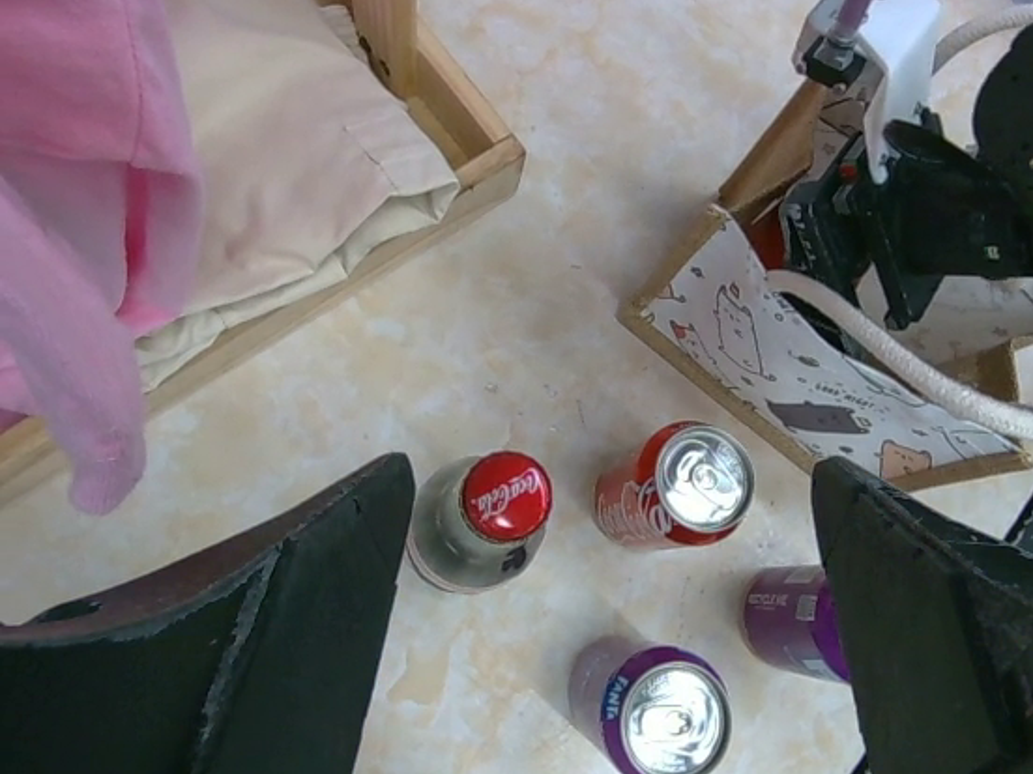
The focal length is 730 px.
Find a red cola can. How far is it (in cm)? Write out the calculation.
Location: (680, 492)
Opposite edges: (673, 425), (673, 546)
Size in the image = 546 - 425 = 121 px
True size ≈ 6.2 cm
Depth = focal length * true size / size in the image = 730 * 6.2 / 121 = 37.4 cm
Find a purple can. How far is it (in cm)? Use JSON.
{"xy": [650, 703], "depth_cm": 33.7}
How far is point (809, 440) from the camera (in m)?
0.470
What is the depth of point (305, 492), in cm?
43.0
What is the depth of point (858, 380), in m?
0.373
